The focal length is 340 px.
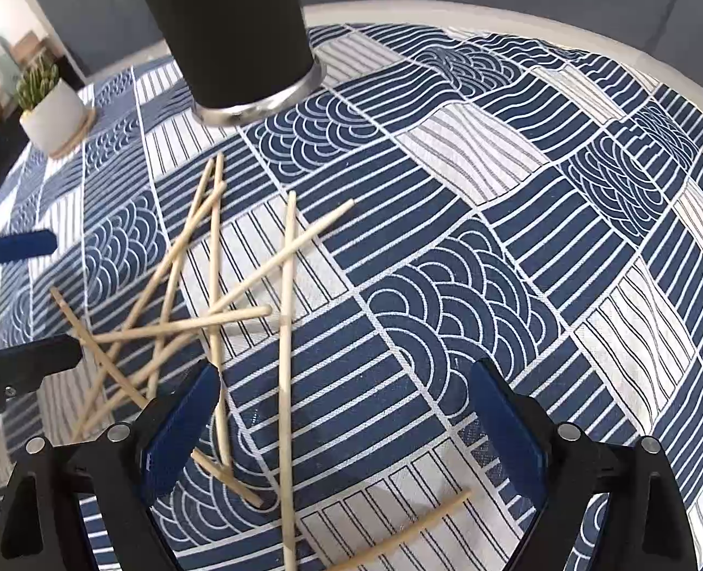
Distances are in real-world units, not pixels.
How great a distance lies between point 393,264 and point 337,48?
0.226m

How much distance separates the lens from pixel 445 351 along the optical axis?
0.137m

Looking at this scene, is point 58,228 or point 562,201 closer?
point 562,201

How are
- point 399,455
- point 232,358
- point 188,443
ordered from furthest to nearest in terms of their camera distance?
1. point 232,358
2. point 399,455
3. point 188,443

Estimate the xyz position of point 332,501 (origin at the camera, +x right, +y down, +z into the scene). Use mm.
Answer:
(-7, 89, 116)

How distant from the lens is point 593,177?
164 millimetres

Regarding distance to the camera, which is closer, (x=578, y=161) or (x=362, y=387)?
(x=362, y=387)

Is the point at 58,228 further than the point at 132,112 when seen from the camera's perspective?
No

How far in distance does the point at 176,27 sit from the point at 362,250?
190 millimetres

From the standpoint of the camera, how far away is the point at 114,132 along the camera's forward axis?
24.7cm

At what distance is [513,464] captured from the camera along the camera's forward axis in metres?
0.075

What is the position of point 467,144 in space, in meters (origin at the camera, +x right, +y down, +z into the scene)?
(0.071, -0.085, 0.181)

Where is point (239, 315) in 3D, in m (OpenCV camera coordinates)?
(-0.052, 0.014, 0.149)

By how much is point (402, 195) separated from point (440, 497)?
14.7cm

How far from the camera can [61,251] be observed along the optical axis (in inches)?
7.57

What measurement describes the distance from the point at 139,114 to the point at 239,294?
25.5cm

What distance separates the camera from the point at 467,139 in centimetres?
18.3

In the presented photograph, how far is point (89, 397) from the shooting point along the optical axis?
0.141 meters

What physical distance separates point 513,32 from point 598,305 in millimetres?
303

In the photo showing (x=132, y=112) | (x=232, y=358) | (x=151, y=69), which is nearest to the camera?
(x=232, y=358)

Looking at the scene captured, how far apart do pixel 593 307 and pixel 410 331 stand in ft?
0.313

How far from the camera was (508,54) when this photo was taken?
22.1 centimetres

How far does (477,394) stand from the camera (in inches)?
4.09
